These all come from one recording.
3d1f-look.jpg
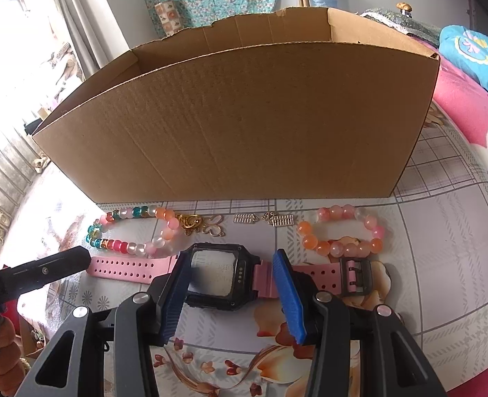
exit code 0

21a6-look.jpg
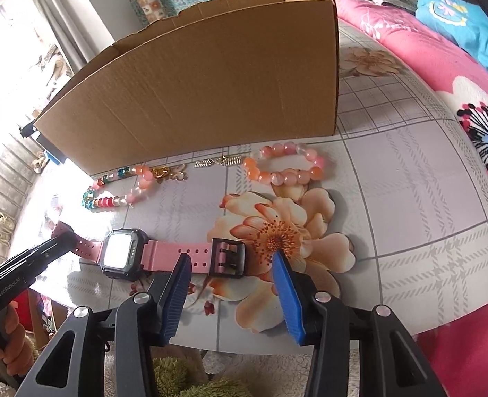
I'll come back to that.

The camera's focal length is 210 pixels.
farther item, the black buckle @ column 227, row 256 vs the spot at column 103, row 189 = spot at column 103, row 189
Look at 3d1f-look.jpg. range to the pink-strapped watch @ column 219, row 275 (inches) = 5
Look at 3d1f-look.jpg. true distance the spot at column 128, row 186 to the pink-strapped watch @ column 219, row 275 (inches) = 5
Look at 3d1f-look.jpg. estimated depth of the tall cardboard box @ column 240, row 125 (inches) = 4
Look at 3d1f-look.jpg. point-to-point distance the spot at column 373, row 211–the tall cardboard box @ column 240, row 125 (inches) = 4
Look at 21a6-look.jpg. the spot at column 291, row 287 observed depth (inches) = 3
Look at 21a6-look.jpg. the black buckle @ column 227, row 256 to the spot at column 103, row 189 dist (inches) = 7
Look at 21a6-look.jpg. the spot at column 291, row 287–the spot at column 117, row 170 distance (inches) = 9
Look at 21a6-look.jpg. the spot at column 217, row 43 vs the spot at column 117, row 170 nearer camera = spot at column 217, row 43
